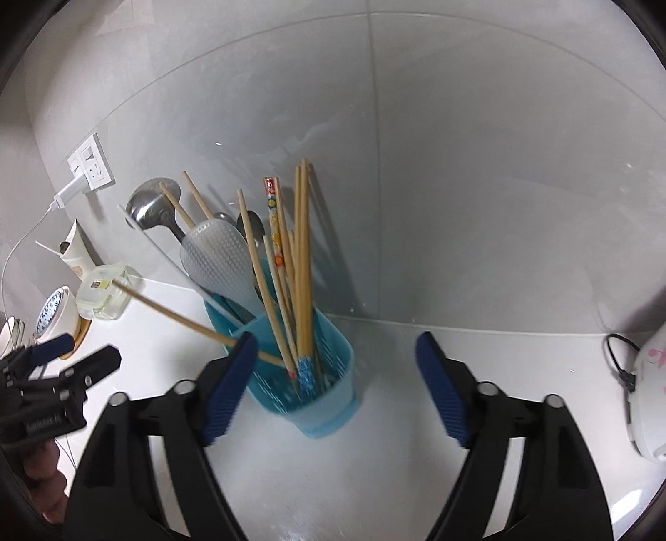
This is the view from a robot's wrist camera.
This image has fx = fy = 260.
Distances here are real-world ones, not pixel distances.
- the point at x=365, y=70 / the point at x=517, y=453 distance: 0.399 m
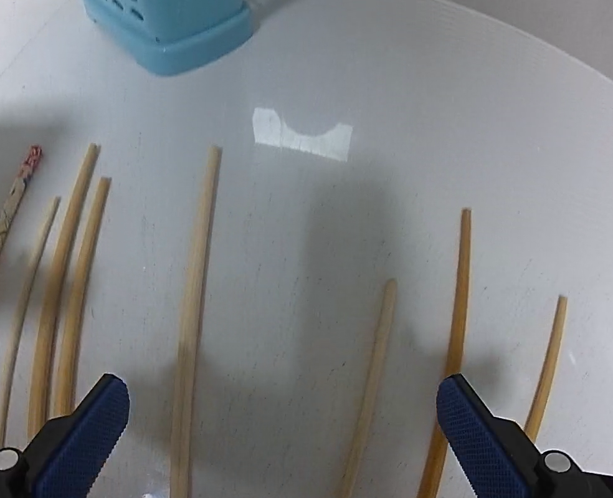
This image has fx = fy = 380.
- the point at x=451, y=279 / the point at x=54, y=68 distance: 0.288 m
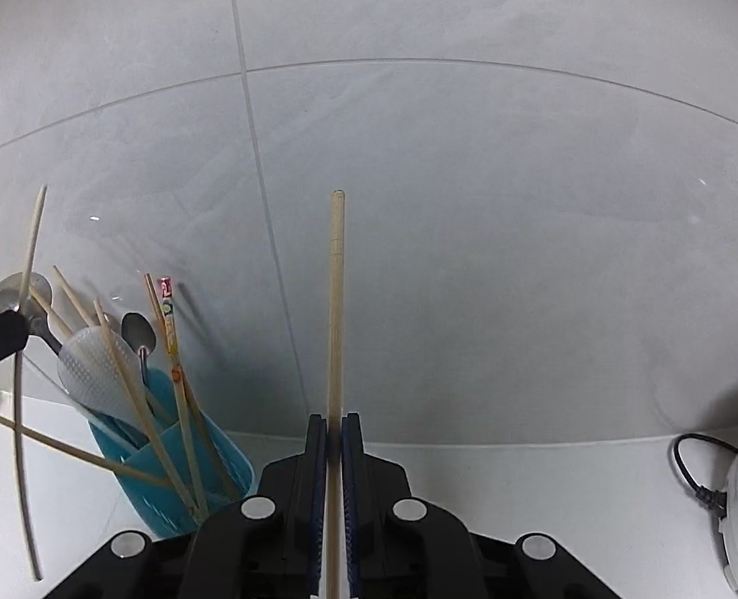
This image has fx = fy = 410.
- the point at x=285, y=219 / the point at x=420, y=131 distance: 0.099 m
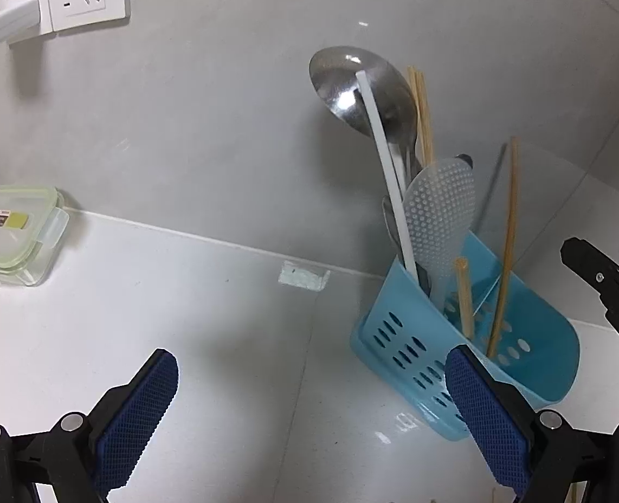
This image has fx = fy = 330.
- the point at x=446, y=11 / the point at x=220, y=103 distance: 0.175 m
